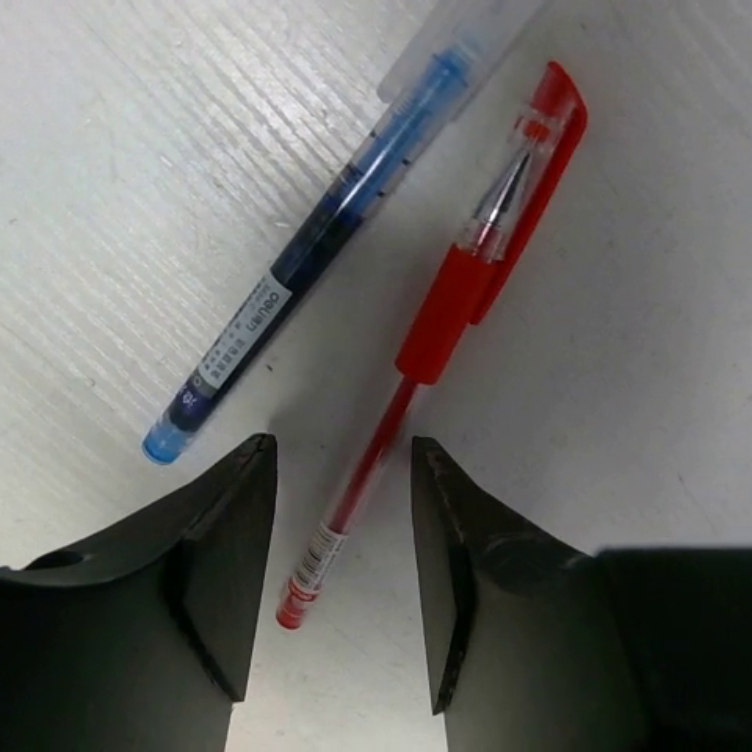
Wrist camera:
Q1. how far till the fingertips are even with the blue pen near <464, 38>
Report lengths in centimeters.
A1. About 3.9 centimeters along the axis.

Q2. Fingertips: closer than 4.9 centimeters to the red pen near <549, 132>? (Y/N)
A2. N

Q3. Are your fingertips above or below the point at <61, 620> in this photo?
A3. In the photo, the fingertips are above the point at <61, 620>.

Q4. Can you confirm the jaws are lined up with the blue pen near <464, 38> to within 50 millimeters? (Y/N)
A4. N

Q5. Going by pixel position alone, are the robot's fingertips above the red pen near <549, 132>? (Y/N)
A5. N.

